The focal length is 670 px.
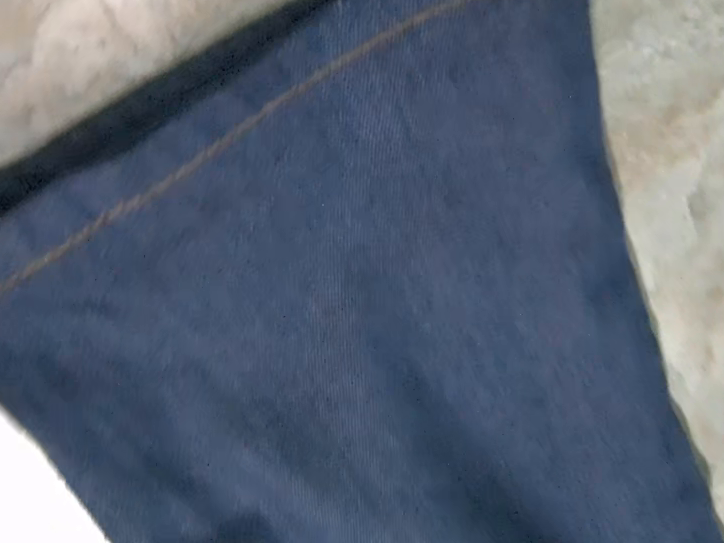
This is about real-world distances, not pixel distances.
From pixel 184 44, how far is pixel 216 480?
10.9 cm

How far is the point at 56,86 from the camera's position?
0.144 meters

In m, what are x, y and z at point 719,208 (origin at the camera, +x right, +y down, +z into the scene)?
(0.108, -0.018, 0.205)

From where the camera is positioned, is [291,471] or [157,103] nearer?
[157,103]

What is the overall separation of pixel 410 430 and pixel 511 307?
4.5cm

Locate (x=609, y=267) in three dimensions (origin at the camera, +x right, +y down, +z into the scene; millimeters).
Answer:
(73, -1, 199)

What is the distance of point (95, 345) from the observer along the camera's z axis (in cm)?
16.6

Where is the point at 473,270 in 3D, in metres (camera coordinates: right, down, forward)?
(0.030, 0.000, 0.186)

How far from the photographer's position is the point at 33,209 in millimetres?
149

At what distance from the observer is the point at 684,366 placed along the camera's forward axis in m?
0.226

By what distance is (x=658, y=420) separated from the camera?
8.99 inches

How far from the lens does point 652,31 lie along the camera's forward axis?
176 millimetres

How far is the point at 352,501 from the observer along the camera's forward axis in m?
0.200

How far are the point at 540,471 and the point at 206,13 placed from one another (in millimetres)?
165

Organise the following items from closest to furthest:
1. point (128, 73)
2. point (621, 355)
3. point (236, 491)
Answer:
point (128, 73)
point (236, 491)
point (621, 355)

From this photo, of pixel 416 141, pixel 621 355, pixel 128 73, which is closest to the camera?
pixel 128 73

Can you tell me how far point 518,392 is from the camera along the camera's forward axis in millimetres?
206

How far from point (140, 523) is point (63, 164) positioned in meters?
0.095

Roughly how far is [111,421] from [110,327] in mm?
25

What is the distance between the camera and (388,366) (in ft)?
0.617

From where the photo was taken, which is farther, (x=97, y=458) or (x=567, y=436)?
(x=567, y=436)
